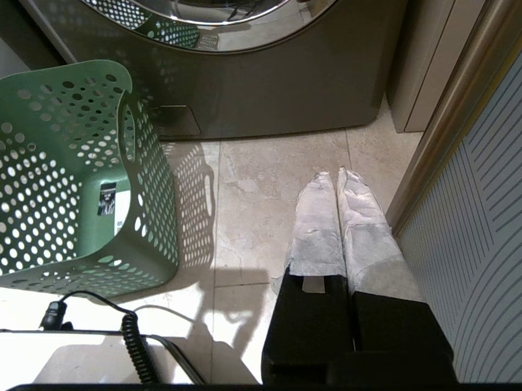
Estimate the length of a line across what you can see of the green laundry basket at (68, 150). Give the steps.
True size ≈ 40.6 cm
Endpoints: (68, 65), (68, 292)
Size in the image = 292 - 65 = 227 px
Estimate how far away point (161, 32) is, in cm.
61.6
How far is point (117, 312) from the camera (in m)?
0.726
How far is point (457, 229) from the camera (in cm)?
40.8
